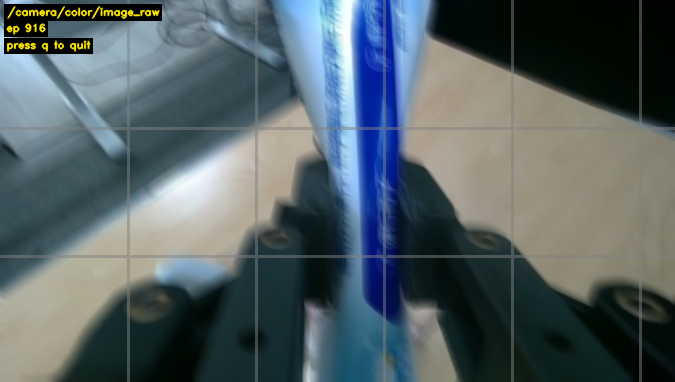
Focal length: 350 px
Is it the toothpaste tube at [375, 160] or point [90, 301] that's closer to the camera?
The toothpaste tube at [375, 160]
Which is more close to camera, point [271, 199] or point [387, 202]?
Point [387, 202]
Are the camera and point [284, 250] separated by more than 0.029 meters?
Yes
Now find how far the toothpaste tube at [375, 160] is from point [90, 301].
0.303 meters
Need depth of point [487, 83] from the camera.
0.434 meters
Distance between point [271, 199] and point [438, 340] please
0.192 meters
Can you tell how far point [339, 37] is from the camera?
0.089 meters
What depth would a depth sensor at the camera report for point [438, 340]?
0.256 meters
